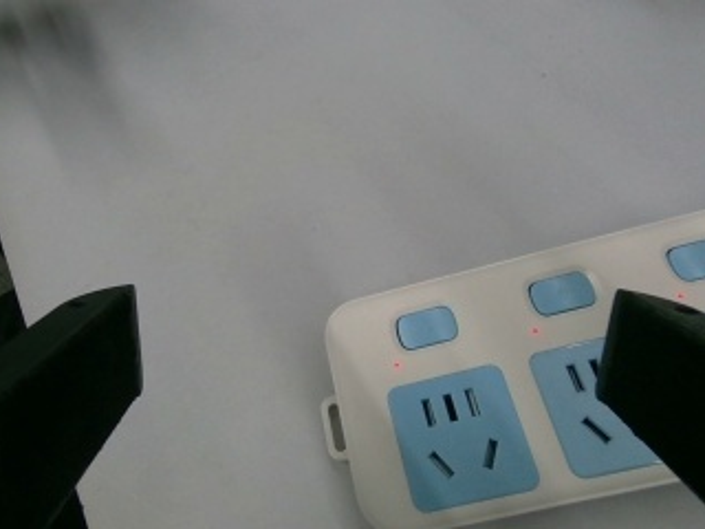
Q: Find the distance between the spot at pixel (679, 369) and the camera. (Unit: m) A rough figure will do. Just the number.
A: 0.08
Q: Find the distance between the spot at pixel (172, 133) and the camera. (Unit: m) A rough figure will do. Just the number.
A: 0.24
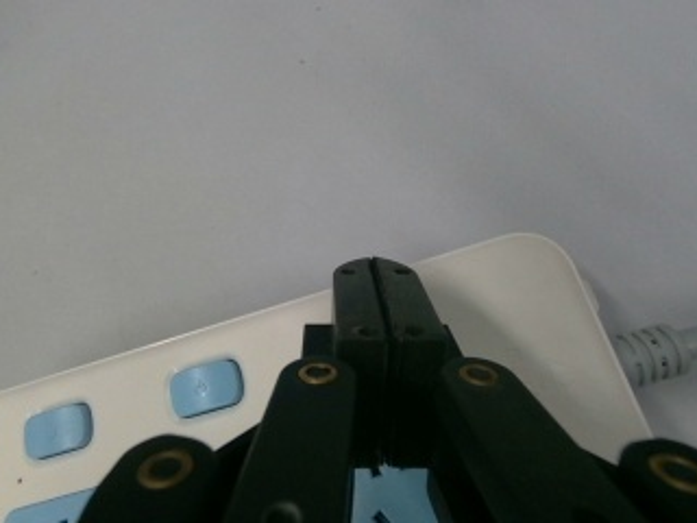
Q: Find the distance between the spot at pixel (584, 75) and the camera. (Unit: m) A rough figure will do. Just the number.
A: 0.15
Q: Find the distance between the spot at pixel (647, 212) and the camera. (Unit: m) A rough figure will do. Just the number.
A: 0.14
